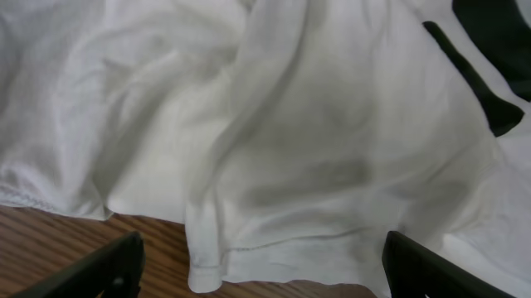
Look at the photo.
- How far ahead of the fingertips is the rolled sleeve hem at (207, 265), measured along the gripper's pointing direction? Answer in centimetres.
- Close to 4.0cm.
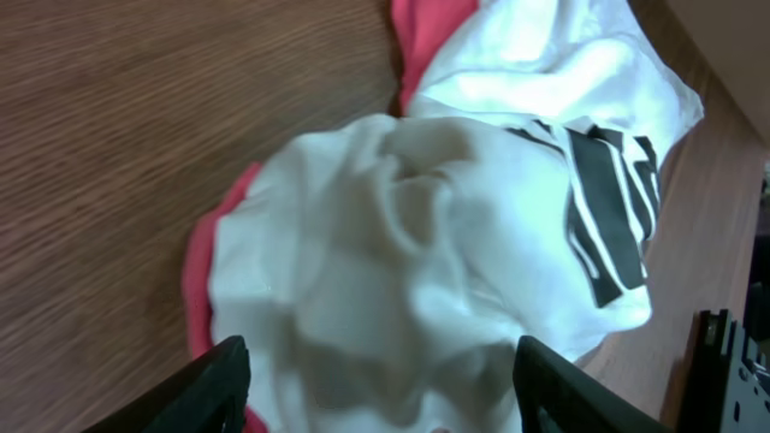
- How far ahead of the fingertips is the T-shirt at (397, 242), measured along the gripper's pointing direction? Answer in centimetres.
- Close to 2.2cm.
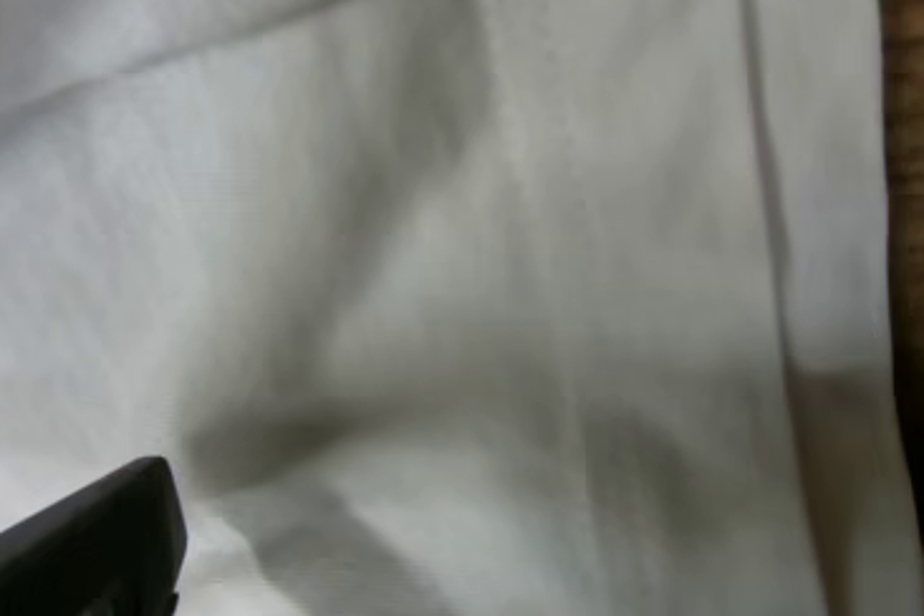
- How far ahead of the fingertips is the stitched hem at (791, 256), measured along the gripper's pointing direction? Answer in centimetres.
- Close to 0.8cm.
